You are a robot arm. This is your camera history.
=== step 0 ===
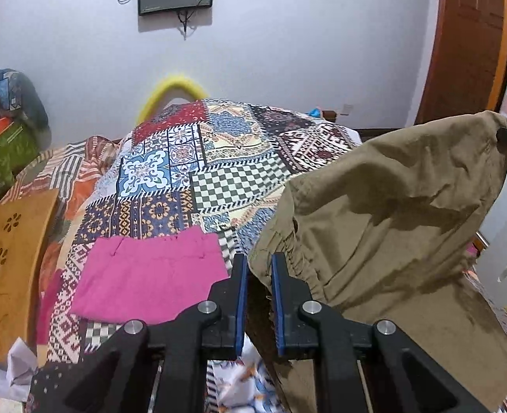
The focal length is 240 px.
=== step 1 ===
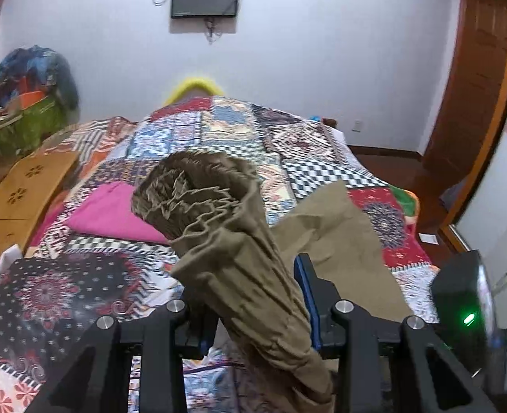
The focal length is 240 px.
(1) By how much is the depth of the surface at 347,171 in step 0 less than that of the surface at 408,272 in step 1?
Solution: 0.190 meters
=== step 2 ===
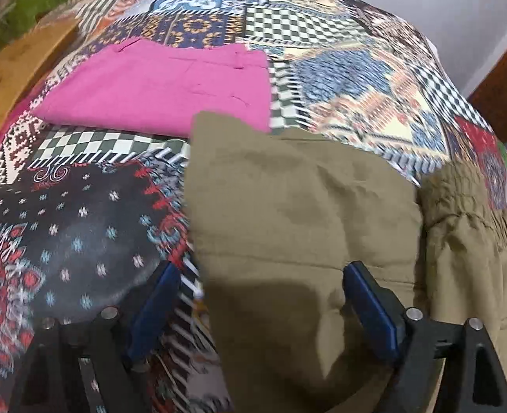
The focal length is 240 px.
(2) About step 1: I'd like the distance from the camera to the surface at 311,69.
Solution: 1.457 meters
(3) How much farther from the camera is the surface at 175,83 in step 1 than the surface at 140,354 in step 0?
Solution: 1.325 meters
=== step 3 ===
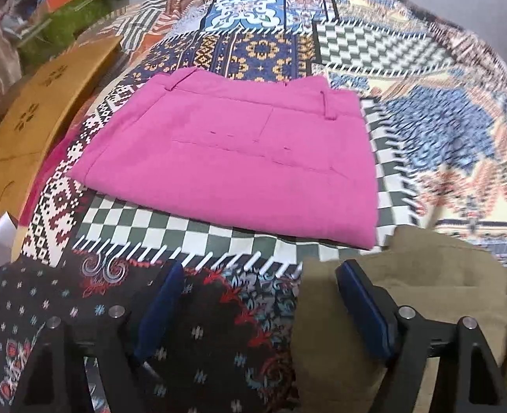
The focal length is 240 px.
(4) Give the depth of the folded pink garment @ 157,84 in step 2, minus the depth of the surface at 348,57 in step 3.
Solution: -0.069 meters
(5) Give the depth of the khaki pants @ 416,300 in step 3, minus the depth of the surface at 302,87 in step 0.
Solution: -1.425 meters
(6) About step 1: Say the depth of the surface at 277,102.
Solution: 1.603 meters
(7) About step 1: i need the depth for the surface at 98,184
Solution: 0.519 meters
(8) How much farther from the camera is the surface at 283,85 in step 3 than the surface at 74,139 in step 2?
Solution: 0.055 meters
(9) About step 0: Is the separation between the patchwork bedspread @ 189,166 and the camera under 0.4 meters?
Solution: No
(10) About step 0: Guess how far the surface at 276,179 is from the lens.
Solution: 0.498 meters
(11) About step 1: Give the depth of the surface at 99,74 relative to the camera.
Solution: 1.196 meters
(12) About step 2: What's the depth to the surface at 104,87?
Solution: 0.182 meters
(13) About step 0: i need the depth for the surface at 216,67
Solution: 1.269 meters
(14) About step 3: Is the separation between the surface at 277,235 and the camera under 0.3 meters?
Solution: Yes
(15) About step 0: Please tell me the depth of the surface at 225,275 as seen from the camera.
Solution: 0.347 meters
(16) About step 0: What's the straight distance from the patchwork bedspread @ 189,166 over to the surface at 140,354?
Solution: 0.517 meters
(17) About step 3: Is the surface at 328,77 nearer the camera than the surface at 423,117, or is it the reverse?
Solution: The surface at 423,117
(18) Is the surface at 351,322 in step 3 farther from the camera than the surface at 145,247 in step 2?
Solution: No
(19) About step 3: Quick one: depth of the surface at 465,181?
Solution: 0.127 meters
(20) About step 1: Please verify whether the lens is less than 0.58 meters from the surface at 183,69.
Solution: No
